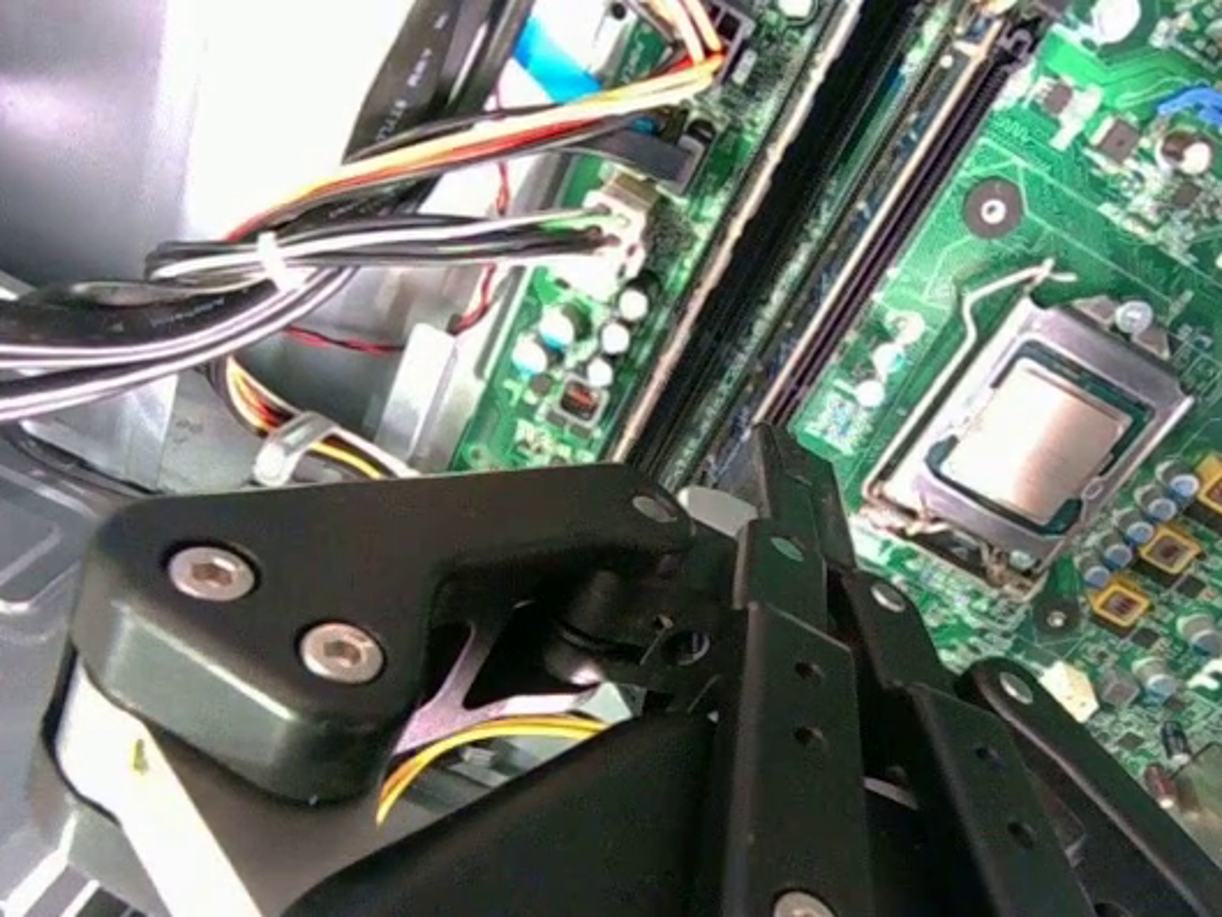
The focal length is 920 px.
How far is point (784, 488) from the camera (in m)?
0.150
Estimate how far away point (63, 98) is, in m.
0.214
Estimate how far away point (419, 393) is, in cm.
22.9
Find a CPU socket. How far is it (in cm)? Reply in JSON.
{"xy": [1031, 428], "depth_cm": 20.5}
